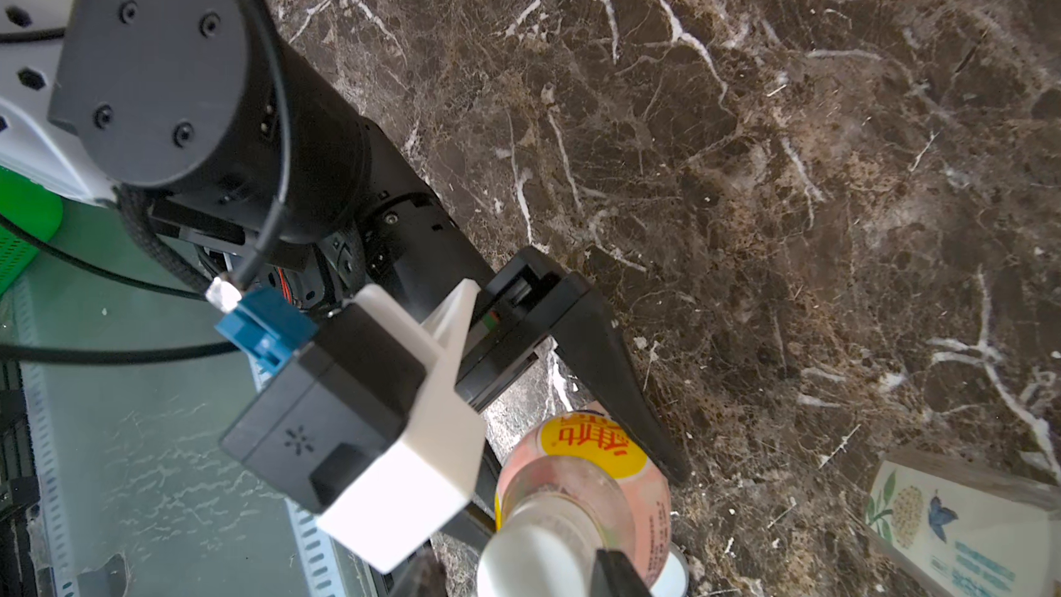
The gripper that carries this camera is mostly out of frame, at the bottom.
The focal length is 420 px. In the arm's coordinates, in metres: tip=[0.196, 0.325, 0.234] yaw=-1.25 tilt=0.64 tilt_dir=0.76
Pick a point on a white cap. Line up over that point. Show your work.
White cap: pixel (539, 558)
Spot straight below the gripper: (532, 561)
Gap right in the picture ≈ 0.002 m
Gap up in the picture ≈ 0.002 m
Picture right, in the arm's axes = (cos(yaw), sin(yaw)) = (cos(-1.25), sin(-1.25)) = (0.315, -0.949)
Picture up, in the arm's axes = (-sin(yaw), cos(yaw)) = (0.949, 0.315)
Move = gap right * picture right + gap up * picture up = 0.002 * (0.315, -0.949) + 0.002 * (0.949, 0.315) = (0.003, -0.001) m
New position = tip + move = (0.196, 0.325) + (0.003, -0.001) = (0.199, 0.324) m
Length of the move = sqrt(0.003^2 + (-0.001)^2) = 0.003 m
Lined up before the move (within 0.02 m)? 0.003 < 0.02, so yes
